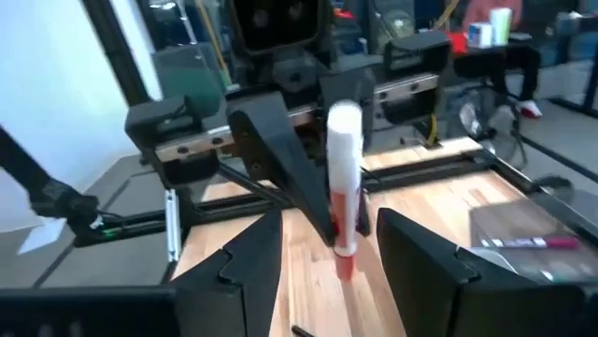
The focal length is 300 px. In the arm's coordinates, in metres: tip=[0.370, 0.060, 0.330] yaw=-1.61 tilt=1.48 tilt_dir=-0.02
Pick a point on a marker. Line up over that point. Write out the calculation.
Marker: pixel (343, 178)
Going straight down, the gripper lands at: (332, 220)
Offset right in the picture ≈ 0.006 m
Offset up in the picture ≈ -0.009 m (measured in the arm's xy plane; from this camera angle, the point appears above the landing spot)
Picture right, in the arm's axes = (cos(yaw), sin(yaw)) = (cos(-1.61), sin(-1.61)) = (-0.039, -0.999)
Picture up, in the arm's axes = (-sin(yaw), cos(yaw)) = (0.999, -0.039)
Move = offset right × picture right + offset up × picture up = 0.006 × (-0.039, -0.999) + (-0.009) × (0.999, -0.039) = (-0.009, -0.006) m
Target = tip + move = (0.370, 0.060) + (-0.009, -0.006) = (0.361, 0.054) m
Distance to move = √((-0.009)² + (-0.006)²) = 0.011 m
Lined up before the move (within 0.02 m)? 0.011 < 0.02, so yes
